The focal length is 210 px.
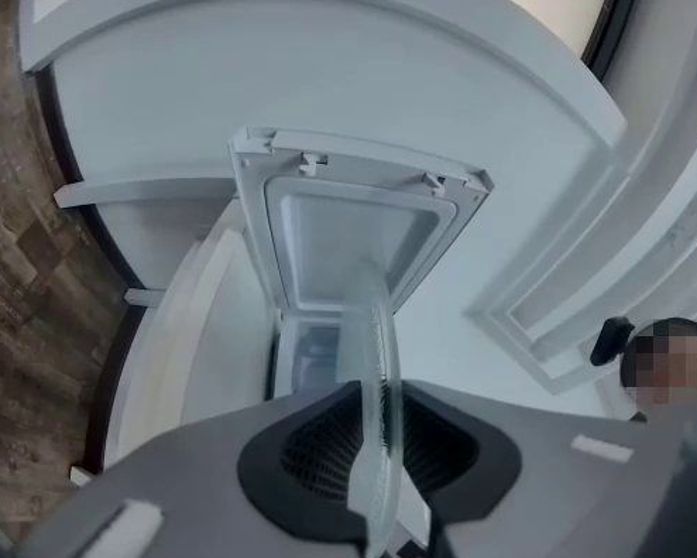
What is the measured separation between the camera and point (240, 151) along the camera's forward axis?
14.5 cm

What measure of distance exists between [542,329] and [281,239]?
1.32m

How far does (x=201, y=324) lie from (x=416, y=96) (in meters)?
0.49

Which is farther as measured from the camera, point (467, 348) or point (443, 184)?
point (467, 348)

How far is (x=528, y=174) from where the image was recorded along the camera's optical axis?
1.407 ft

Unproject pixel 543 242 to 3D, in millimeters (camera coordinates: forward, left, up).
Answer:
(636, -767, 150)

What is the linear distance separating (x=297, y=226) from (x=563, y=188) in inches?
31.54

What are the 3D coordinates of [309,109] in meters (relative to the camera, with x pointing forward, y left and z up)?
(0.334, 0.079, 0.310)

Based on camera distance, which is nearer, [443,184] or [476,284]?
[443,184]

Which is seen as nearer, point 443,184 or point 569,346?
point 443,184

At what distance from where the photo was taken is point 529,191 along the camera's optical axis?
469mm

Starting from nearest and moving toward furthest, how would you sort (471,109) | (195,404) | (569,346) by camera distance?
(195,404), (471,109), (569,346)

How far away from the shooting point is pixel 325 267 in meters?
0.30

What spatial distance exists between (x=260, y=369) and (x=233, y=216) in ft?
0.83

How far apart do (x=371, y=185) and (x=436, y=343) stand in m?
0.86

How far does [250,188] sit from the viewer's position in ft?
0.58

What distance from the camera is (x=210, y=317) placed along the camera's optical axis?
0.18 metres

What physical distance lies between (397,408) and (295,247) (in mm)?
215

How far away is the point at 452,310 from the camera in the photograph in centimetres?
94.4

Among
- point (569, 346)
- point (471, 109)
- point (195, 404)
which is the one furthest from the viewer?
point (569, 346)

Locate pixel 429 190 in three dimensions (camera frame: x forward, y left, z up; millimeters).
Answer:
(175, -72, 81)

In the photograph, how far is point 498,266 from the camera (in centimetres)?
72.3

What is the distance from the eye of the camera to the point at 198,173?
0.37 m
